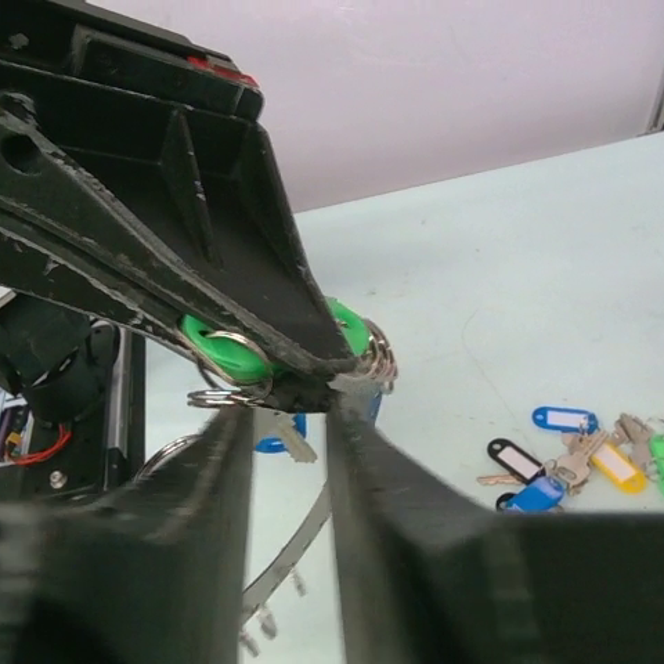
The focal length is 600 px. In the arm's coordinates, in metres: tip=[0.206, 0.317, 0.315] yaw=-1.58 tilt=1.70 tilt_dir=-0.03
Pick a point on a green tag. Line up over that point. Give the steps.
Green tag: at (235, 358)
Going straight down, the gripper lands at: (289, 402)
Offset right in the image ≈ -0.007 m
Offset up in the image ≈ -0.010 m, ignoring height (the point only appears above the landing spot because of the viewpoint)
Image right, in the arm's axes = (cos(yaw), sin(yaw)) = (cos(-1.58), sin(-1.58)) = (-0.009, -1.000)
Image up, in the arm's axes = (-sin(yaw), cos(yaw)) = (1.000, -0.009)
Move = offset right * image right + offset up * image up = -0.007 * (-0.009, -1.000) + (-0.010) * (1.000, -0.009) = (-0.010, 0.007) m
Goal = tip + move = (0.206, 0.317) + (-0.010, 0.007) = (0.196, 0.324) m
Distance to move = sqrt((-0.010)^2 + 0.007^2) = 0.012 m
Lined up to begin with (within 0.02 m)? 0.012 < 0.02, so yes
